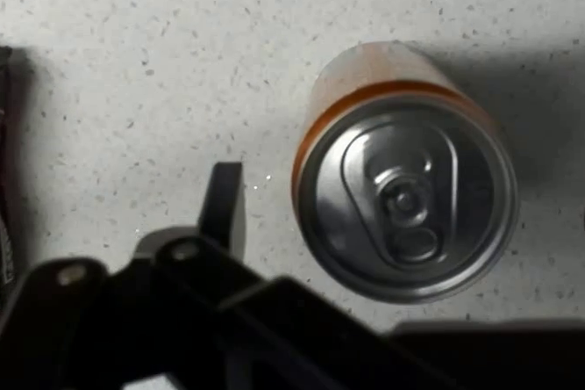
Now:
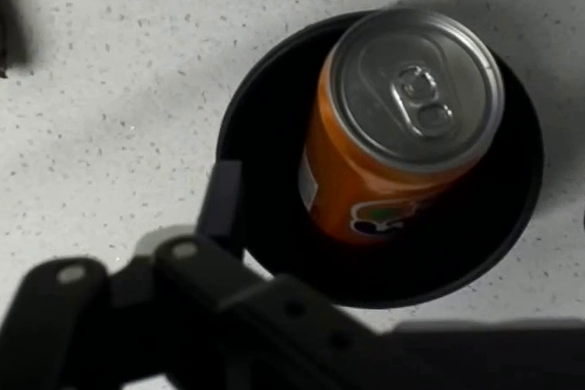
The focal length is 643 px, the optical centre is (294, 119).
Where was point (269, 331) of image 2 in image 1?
on the gripper
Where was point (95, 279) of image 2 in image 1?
on the gripper
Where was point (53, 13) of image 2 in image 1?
hidden
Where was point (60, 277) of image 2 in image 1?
on the gripper
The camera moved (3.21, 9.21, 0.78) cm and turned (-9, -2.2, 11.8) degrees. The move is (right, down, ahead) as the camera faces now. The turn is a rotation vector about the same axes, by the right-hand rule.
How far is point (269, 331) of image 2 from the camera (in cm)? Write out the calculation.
In image 1: it moves with the camera, so can't triangulate
Depth ≈ 8.8 cm
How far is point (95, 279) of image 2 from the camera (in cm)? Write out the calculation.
In image 1: it moves with the camera, so can't triangulate
Depth ≈ 10.7 cm
